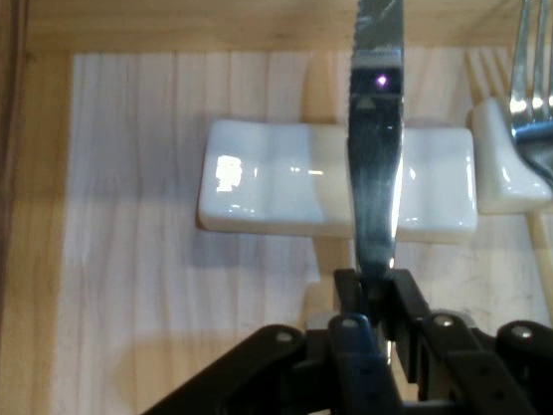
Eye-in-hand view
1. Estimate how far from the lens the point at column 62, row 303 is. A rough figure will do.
25 cm
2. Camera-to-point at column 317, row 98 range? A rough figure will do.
26 cm
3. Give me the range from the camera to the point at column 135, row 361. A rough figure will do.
24 cm
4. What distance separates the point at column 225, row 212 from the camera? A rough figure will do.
23 cm
